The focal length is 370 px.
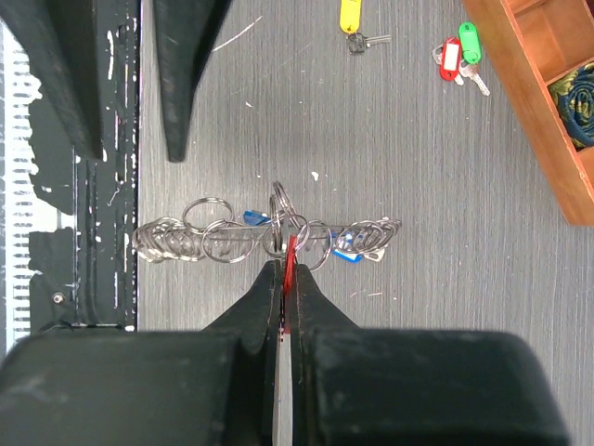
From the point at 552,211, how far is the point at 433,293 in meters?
0.186

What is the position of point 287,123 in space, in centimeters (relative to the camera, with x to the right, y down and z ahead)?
(-0.5, -11.6, 40.6)

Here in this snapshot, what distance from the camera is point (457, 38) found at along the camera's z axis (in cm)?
42.4

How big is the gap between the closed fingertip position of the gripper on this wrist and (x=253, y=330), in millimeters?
69

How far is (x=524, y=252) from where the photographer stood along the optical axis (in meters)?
0.449

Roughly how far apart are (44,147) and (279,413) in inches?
15.13

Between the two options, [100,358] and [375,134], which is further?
[375,134]

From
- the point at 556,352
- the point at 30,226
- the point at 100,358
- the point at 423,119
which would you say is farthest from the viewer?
the point at 556,352

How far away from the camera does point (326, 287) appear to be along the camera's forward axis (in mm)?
418

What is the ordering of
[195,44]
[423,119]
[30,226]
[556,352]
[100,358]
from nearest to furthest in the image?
1. [100,358]
2. [195,44]
3. [30,226]
4. [423,119]
5. [556,352]

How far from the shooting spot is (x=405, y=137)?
42.4 cm

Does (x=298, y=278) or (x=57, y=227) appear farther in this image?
(x=57, y=227)

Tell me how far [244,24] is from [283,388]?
40.9 cm

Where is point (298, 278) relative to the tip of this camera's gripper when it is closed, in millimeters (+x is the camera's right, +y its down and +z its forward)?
(4, -1, -27)

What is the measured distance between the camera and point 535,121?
418 millimetres

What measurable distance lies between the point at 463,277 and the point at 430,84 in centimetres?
23.4

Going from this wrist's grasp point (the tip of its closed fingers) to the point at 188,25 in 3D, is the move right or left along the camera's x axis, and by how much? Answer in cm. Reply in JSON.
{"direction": "left", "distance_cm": 2.8}

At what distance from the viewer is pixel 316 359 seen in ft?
0.144

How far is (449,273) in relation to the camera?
1.435 ft

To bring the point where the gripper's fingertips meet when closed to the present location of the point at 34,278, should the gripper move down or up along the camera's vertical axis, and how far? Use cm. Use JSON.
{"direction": "down", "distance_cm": 3.5}

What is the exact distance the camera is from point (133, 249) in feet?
1.279

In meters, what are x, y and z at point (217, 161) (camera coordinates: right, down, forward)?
(-0.081, -0.072, 0.398)

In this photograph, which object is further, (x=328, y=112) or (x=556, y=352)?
(x=556, y=352)

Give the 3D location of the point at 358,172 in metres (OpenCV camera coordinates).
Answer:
(0.076, -0.063, 0.418)

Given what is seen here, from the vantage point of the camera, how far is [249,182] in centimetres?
40.3

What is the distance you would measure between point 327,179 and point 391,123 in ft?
0.331

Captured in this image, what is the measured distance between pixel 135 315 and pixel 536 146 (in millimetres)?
506
